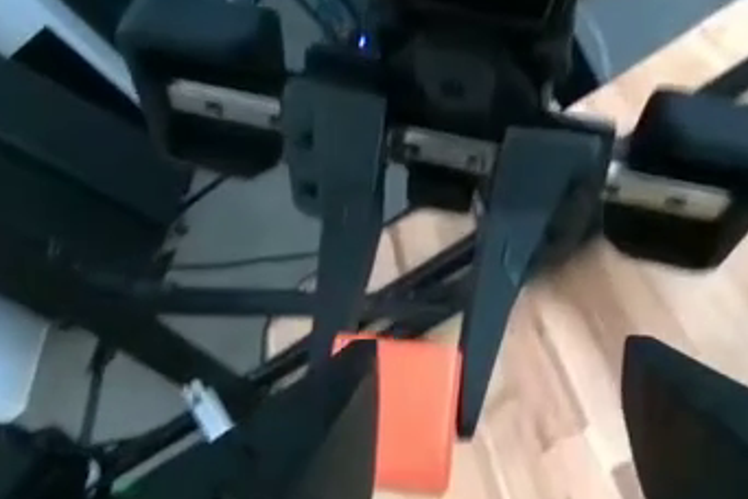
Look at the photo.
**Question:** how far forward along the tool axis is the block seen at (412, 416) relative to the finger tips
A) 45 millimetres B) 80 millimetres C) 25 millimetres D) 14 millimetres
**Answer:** A

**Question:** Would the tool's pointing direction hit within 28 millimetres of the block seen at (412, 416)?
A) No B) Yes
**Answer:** A

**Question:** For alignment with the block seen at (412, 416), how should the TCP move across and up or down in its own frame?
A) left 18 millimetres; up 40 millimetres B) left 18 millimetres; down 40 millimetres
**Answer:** B

